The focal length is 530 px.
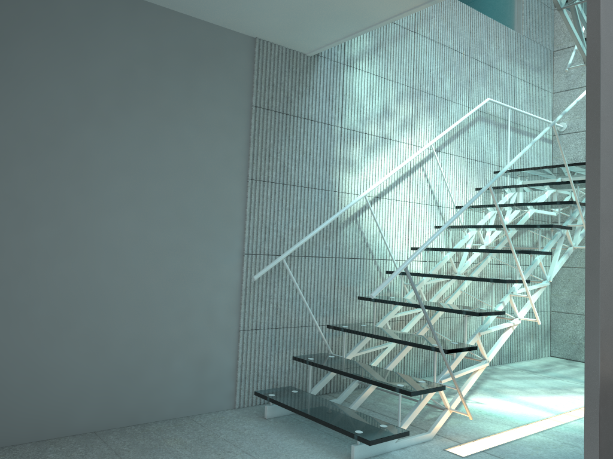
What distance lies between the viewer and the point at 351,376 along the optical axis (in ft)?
8.22

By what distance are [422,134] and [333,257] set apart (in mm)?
1199

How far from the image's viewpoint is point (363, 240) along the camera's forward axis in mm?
3374

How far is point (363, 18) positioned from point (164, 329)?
1.81m

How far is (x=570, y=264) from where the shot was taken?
4.70 metres

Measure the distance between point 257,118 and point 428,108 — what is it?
4.92ft

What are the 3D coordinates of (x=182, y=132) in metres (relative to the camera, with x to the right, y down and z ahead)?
(-0.62, -0.39, 2.64)

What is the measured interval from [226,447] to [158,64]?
1784 mm

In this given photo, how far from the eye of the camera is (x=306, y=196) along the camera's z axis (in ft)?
10.2

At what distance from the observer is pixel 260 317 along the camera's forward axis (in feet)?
9.46

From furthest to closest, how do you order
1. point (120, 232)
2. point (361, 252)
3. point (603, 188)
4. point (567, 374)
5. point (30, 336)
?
1. point (567, 374)
2. point (361, 252)
3. point (120, 232)
4. point (30, 336)
5. point (603, 188)

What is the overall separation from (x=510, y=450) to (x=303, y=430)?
93cm

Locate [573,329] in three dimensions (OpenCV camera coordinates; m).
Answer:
(2.33, 1.03, 4.63)

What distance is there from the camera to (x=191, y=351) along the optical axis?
2.63 m

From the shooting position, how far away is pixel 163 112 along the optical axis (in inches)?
102

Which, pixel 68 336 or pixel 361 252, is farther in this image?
pixel 361 252

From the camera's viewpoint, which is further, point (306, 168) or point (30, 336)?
point (306, 168)

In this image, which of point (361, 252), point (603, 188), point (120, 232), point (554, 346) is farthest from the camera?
point (554, 346)

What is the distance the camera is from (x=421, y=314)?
3369 millimetres

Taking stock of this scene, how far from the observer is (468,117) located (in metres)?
4.13

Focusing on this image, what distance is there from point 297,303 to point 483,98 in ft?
7.84

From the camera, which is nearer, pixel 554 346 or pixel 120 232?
pixel 120 232

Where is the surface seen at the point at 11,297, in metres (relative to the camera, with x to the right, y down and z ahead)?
(-1.20, 0.35, 2.16)
